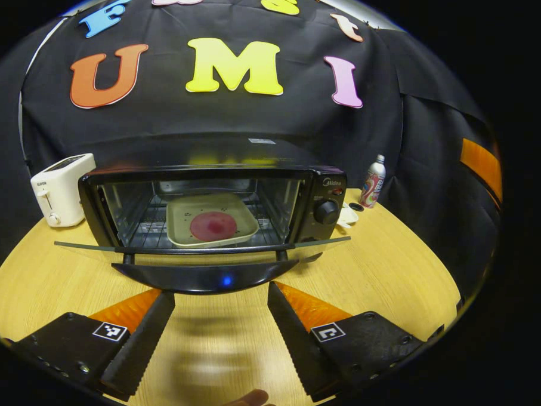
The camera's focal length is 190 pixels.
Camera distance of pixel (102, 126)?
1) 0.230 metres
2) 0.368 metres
2) 0.368 metres
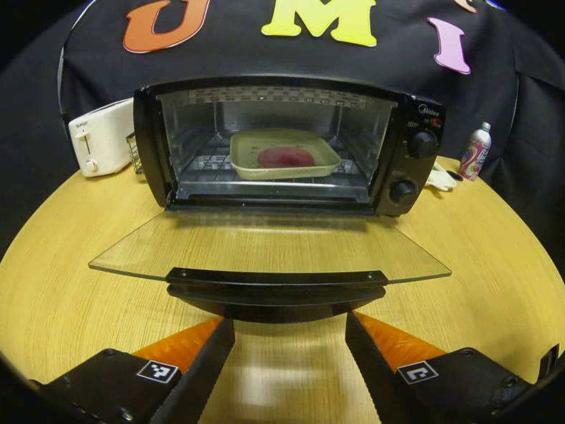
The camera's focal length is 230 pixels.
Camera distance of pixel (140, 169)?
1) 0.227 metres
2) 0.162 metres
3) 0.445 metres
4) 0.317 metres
4) 0.317 metres
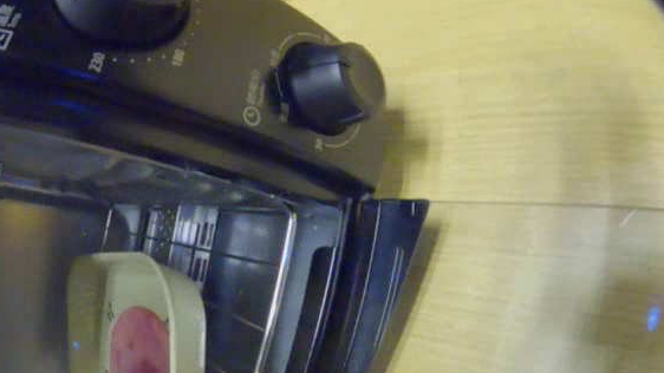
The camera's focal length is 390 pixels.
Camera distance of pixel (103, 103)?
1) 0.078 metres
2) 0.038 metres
1) 0.078 metres
